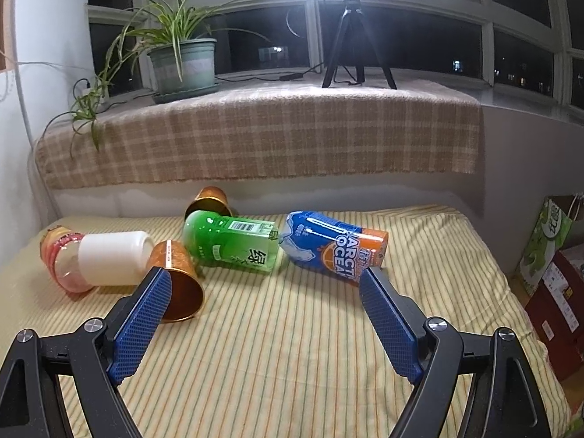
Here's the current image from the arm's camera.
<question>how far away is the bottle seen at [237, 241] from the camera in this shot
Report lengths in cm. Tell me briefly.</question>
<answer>From the viewpoint of this photo, the bottle seen at [237, 241] is 31.4 centimeters away.</answer>
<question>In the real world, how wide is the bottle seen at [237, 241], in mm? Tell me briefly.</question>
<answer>A grasp on the bottle seen at [237, 241] requires a jaw opening of about 58 millimeters.</answer>
